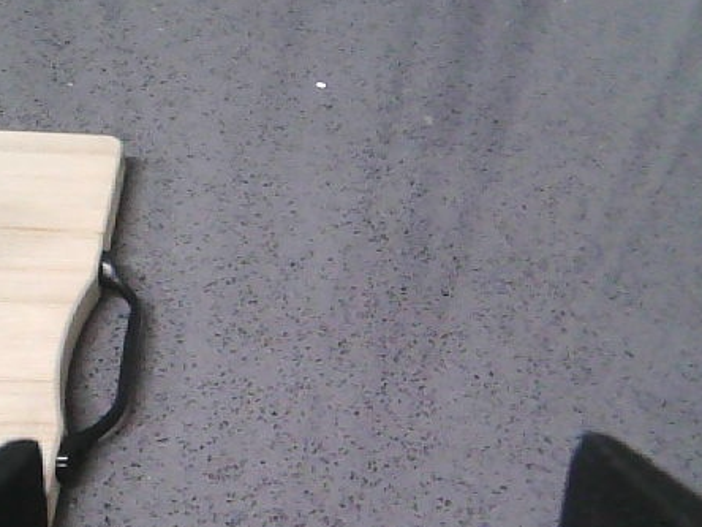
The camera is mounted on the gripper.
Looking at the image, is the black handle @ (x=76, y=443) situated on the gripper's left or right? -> left
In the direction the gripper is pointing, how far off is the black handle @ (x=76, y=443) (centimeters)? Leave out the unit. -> 15.7
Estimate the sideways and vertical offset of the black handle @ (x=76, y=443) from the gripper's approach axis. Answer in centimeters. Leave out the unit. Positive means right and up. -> (-9.0, -9.1)
